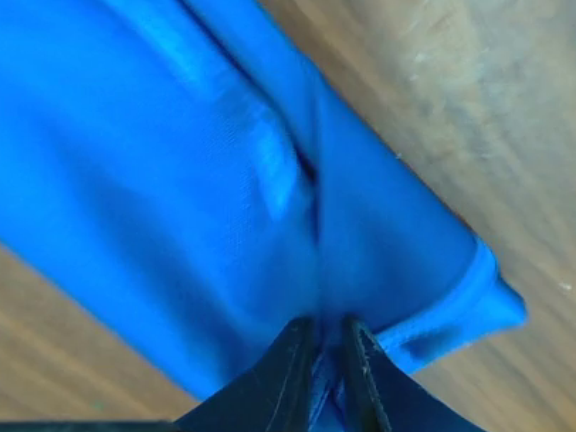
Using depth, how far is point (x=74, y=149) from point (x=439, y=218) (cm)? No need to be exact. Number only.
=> 9
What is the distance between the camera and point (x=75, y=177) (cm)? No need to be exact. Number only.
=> 13
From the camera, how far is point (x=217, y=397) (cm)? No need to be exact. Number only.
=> 9
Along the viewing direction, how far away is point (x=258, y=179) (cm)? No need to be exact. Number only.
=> 13
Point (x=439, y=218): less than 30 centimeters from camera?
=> yes
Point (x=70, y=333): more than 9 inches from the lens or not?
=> no
